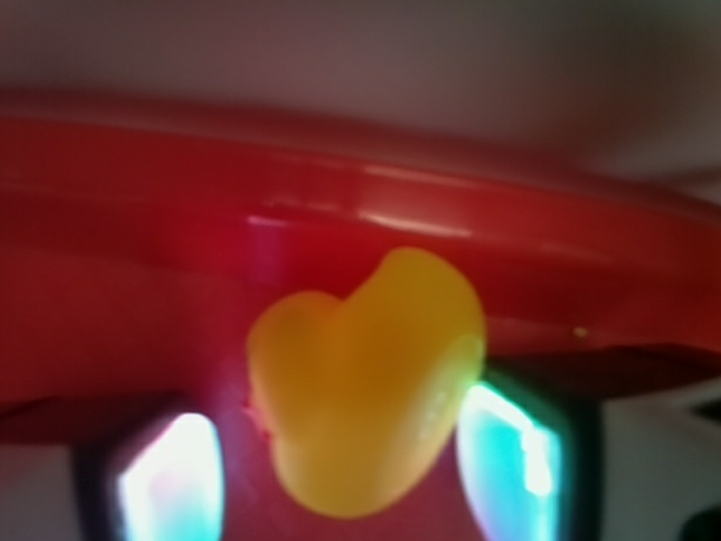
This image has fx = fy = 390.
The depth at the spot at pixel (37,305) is 82 millimeters.
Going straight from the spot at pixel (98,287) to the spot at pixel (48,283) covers 13 millimeters.
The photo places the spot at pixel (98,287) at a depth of 83 millimeters.
